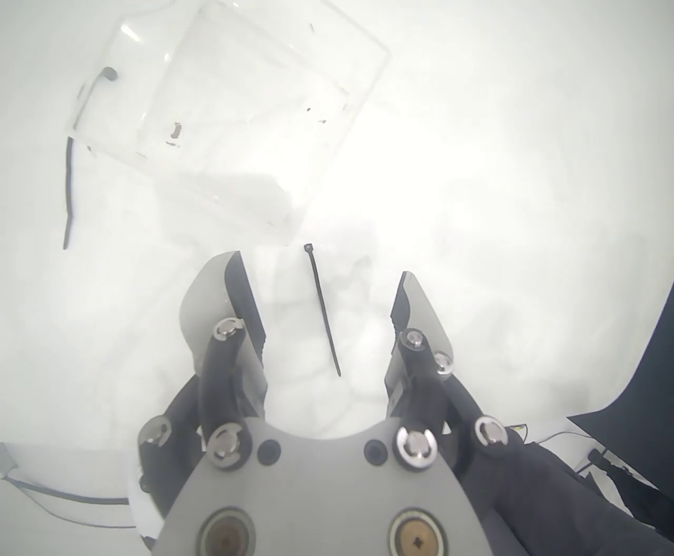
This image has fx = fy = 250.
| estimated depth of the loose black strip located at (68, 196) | 4.8 inches |
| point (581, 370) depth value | 9.9 inches |
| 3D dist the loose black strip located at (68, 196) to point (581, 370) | 17.7 inches |
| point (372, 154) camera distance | 5.8 inches |
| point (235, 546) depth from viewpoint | 1.8 inches |
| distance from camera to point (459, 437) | 2.7 inches |
